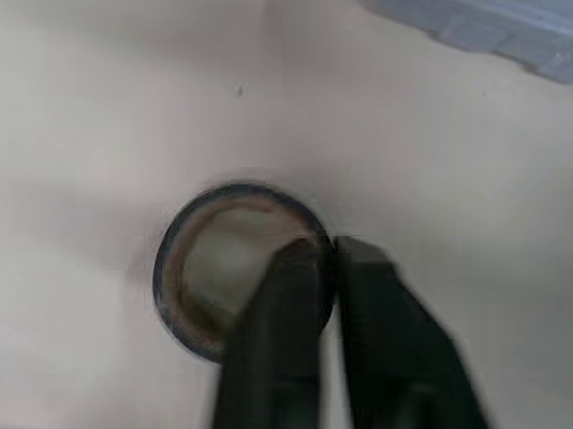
For this image, determine the depth of the spot at (519,139). (Unit: cm) Answer: The distance from the camera to the spot at (519,139) is 10.4 cm.
Quick one: depth of the spot at (194,45) in cm? Answer: The depth of the spot at (194,45) is 10.8 cm.
Give the depth of the spot at (214,101) relative to the camera. (Unit: cm) Answer: Relative to the camera, the spot at (214,101) sits at a depth of 10.6 cm.
What's the depth to the spot at (255,196) in cm? Answer: The depth at the spot at (255,196) is 10.3 cm.
I'd like the distance from the camera to the spot at (55,308). (Unit: cm) Answer: The camera is separated from the spot at (55,308) by 10.2 cm.
Camera-to-spot at (324,243) range in cm? Answer: The distance between the lens and the spot at (324,243) is 10.1 cm.
Give me the direct distance from the spot at (519,139) to the spot at (324,243). (Unit: cm) Answer: As the crow flies, the spot at (519,139) to the spot at (324,243) is 5.5 cm.
Depth reading at the spot at (394,99) in cm? Answer: From the lens, the spot at (394,99) is about 10.5 cm away.
